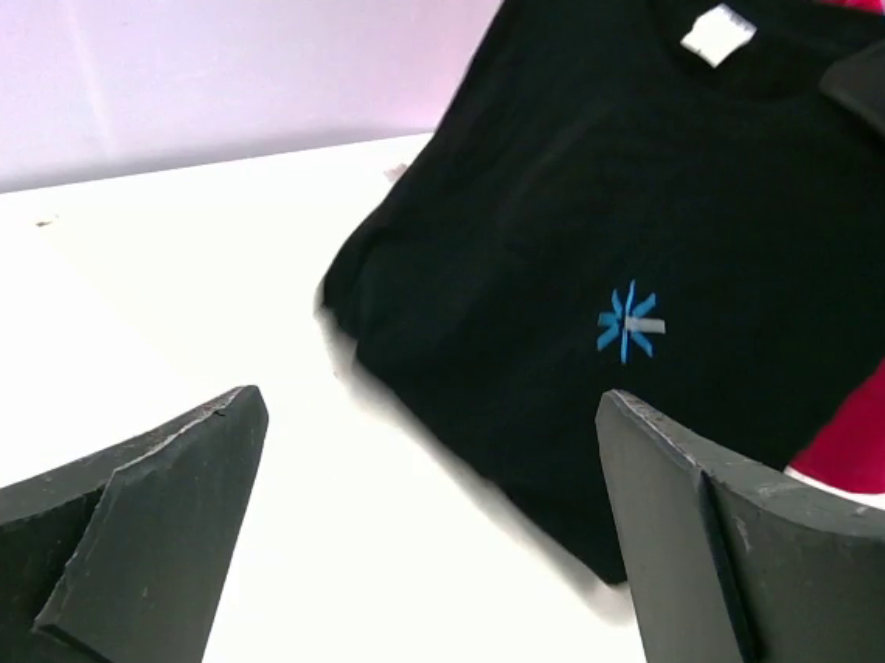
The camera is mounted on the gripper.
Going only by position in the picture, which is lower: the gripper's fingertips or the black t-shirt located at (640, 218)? The gripper's fingertips
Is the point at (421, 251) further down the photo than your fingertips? Nope
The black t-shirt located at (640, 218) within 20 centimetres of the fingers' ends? Nope
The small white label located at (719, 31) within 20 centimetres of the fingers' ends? Nope
